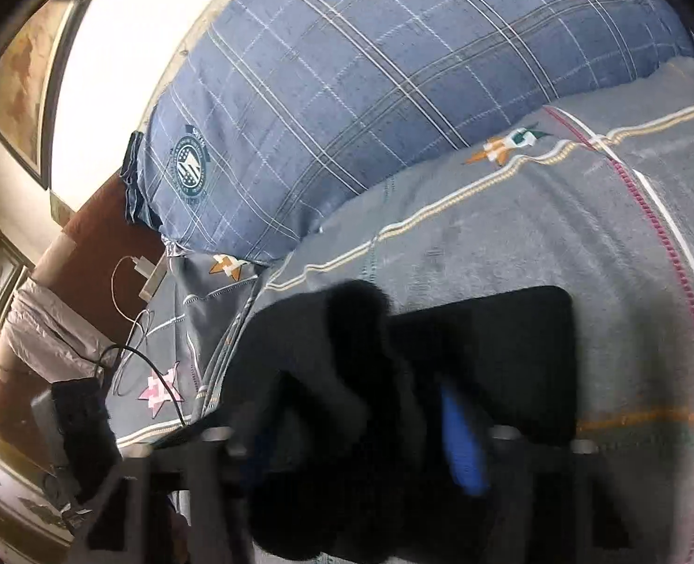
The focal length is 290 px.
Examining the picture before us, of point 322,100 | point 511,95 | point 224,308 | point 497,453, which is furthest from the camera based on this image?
point 224,308

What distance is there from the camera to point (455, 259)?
188 mm

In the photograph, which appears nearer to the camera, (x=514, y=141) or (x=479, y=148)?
(x=514, y=141)

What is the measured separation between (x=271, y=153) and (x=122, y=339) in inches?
21.79

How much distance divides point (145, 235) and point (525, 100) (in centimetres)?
89.9

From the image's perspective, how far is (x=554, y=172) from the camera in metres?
0.16

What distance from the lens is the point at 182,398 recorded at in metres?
0.38

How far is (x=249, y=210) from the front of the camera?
0.49 m

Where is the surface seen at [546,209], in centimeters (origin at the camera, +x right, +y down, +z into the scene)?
(12.9, -5.0, 15.2)

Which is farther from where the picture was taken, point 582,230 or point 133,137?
point 133,137

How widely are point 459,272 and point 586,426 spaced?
12.4cm

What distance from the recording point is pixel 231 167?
1.487 feet

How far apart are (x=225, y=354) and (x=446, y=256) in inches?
14.82

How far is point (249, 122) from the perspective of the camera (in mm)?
396

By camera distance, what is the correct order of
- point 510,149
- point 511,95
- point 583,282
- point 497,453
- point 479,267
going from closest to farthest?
point 497,453 < point 583,282 < point 479,267 < point 510,149 < point 511,95

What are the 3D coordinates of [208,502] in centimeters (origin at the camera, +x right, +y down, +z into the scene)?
(-3.1, 4.7, 4.4)

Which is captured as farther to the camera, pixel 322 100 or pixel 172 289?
pixel 172 289

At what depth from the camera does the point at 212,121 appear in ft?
1.37

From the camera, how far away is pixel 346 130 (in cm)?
35.7

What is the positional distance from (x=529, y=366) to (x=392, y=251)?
0.580ft

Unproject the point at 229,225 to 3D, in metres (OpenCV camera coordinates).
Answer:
(-0.228, -0.112, 0.524)

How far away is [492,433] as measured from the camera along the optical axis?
6.6 cm

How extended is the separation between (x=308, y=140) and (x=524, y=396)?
40.6cm
